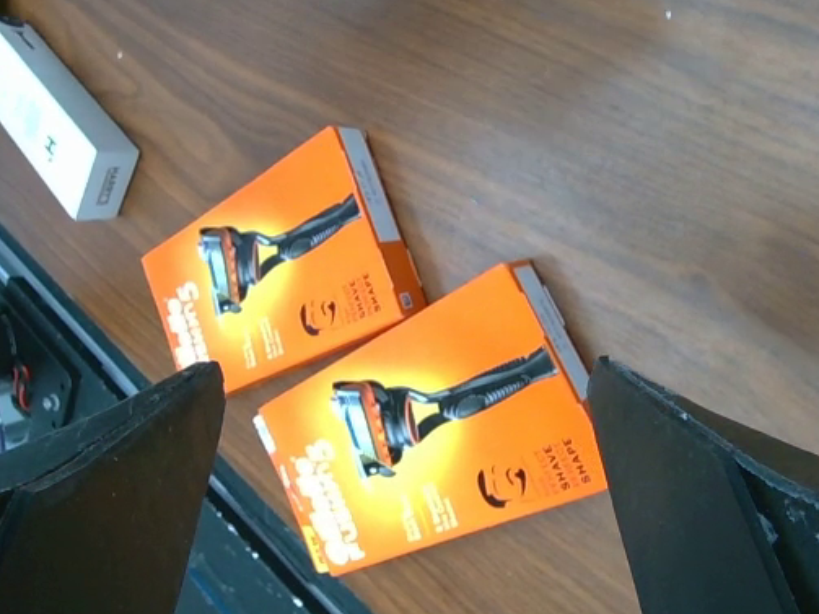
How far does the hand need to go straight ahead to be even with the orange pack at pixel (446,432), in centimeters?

6 cm

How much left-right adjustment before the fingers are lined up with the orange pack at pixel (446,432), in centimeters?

2 cm to the right

